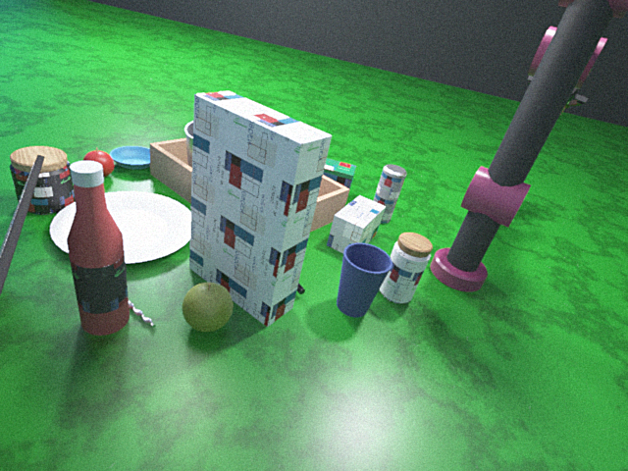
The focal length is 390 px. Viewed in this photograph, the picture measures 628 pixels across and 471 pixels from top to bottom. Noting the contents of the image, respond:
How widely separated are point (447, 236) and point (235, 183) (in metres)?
0.60

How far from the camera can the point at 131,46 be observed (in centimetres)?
198.2

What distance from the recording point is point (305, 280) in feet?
2.29

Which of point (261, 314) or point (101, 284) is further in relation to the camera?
point (261, 314)

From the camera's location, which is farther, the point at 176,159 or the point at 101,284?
the point at 176,159

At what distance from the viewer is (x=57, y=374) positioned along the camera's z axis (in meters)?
0.46

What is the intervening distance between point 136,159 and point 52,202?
28.6 cm

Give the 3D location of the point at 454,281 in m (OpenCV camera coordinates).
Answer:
(0.272, 0.088, 0.752)

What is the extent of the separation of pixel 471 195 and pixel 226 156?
1.420ft

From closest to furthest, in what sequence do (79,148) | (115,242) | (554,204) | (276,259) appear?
(115,242) → (276,259) → (79,148) → (554,204)

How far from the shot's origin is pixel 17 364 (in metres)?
0.46

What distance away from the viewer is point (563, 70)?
23.16 inches

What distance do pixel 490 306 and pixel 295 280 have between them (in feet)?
1.30

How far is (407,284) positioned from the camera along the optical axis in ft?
2.18

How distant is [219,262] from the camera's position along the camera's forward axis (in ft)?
1.99

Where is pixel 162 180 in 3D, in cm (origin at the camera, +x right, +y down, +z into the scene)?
(-34.5, -12.6, 88.6)

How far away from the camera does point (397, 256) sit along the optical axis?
25.62 inches
